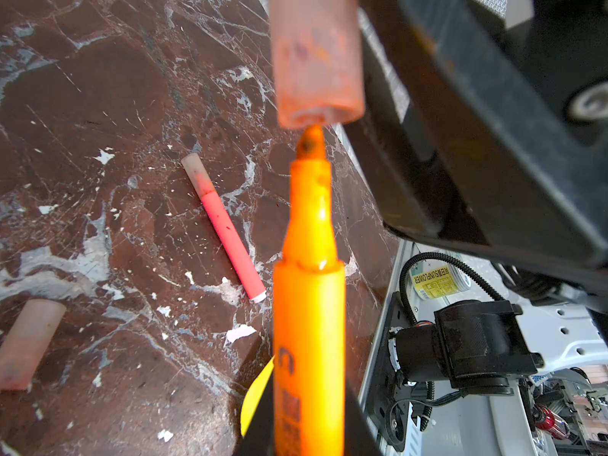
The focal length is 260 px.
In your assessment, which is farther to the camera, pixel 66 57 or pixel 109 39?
pixel 109 39

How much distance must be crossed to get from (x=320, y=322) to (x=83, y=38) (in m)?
0.284

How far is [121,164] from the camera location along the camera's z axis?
0.192 metres

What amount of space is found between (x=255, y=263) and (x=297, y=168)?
0.208 meters

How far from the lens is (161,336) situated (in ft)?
0.562

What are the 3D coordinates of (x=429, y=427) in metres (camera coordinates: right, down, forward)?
(0.180, 0.267, 0.365)

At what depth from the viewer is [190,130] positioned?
0.821ft

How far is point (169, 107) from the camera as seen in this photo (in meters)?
0.242

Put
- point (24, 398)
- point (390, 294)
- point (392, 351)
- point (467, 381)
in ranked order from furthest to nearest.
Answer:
point (390, 294) > point (392, 351) > point (467, 381) > point (24, 398)

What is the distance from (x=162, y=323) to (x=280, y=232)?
14.4cm

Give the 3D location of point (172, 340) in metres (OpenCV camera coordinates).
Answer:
(-0.088, 0.070, 0.175)

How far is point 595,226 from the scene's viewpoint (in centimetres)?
4.4

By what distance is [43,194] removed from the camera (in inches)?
6.07

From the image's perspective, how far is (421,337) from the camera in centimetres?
32.1

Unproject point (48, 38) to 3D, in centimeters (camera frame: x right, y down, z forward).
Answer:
(-18.3, -12.6, 18.7)

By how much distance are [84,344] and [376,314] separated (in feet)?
1.075

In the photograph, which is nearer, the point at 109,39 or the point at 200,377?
the point at 200,377

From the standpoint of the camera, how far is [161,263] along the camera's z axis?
188 millimetres

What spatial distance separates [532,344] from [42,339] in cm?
37.8

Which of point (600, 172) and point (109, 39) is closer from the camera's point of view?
point (600, 172)

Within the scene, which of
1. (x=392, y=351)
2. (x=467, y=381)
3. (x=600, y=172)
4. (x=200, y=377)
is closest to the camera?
(x=600, y=172)

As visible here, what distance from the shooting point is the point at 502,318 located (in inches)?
10.67

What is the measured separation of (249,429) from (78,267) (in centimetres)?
15.5
